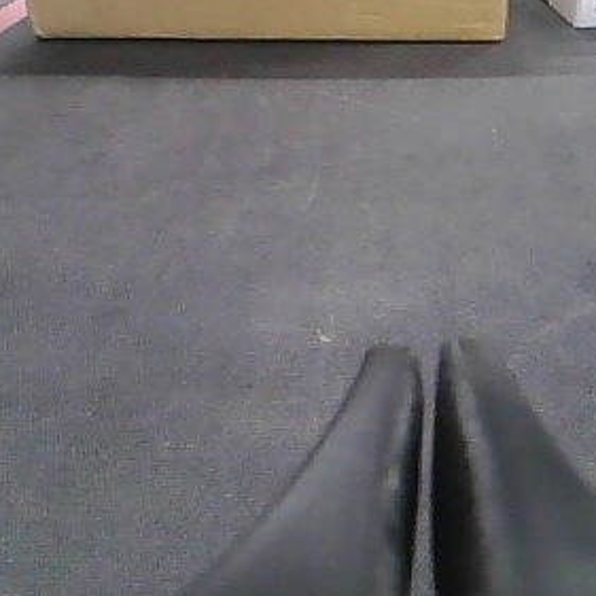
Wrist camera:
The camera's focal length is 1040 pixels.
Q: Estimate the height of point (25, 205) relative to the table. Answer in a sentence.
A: It's 0.000 m up.
